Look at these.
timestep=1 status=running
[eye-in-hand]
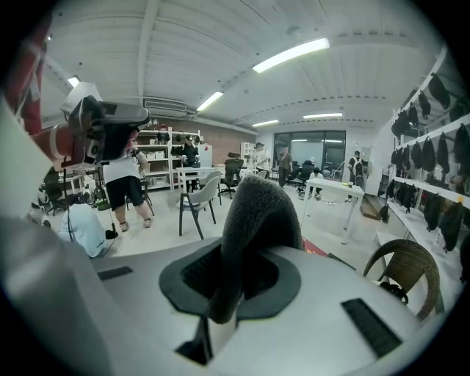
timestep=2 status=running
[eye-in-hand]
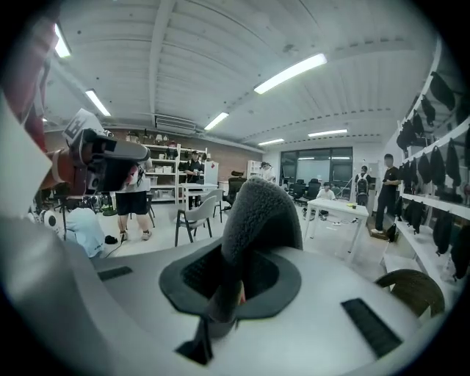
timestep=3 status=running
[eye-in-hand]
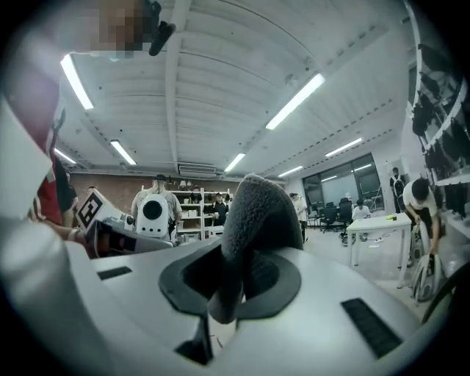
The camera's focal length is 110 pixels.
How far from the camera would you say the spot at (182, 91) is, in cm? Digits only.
134
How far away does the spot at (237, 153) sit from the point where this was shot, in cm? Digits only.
340
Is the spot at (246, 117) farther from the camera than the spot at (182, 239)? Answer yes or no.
No
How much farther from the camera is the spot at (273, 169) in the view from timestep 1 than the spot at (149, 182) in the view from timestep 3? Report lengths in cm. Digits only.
205
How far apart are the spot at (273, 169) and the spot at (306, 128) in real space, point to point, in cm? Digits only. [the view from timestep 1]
261
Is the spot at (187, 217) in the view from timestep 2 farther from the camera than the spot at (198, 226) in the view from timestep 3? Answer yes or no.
No
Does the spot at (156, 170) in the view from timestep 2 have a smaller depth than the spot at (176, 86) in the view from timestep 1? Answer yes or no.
No
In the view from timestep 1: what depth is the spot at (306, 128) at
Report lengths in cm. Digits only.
407
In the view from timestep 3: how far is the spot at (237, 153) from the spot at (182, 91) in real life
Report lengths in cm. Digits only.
231
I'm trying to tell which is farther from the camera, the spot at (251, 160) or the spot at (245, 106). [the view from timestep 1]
spot at (251, 160)
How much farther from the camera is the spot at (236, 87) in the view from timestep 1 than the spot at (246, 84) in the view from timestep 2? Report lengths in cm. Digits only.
56
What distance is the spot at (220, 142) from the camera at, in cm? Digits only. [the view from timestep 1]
484
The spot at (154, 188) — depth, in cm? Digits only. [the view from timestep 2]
323
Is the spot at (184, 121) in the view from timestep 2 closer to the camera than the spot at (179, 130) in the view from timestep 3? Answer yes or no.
No
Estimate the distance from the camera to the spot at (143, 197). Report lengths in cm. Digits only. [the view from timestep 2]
135
